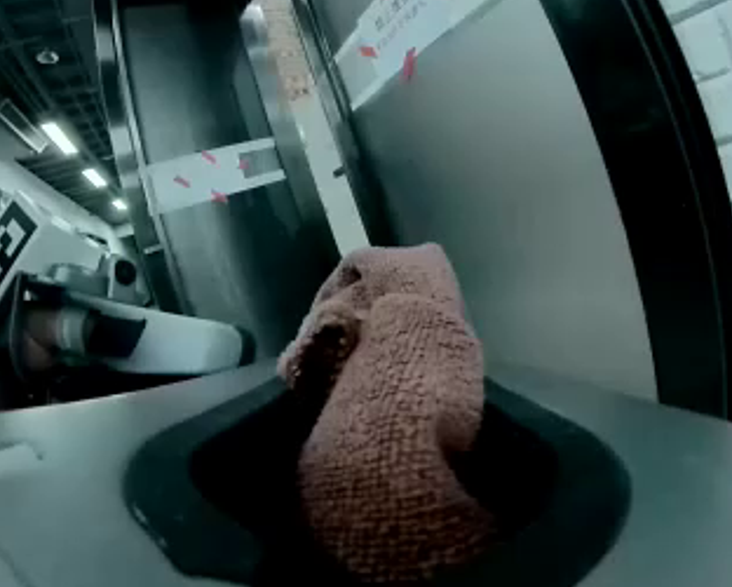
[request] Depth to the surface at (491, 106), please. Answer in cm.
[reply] 61.1 cm
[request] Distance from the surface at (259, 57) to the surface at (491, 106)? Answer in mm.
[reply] 1652 mm
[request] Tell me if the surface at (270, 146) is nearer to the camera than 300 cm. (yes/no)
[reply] yes
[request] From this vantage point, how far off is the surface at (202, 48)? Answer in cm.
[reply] 156.4 cm
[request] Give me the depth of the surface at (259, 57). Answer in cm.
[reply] 165.4 cm
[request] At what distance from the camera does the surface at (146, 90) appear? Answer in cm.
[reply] 146.7 cm
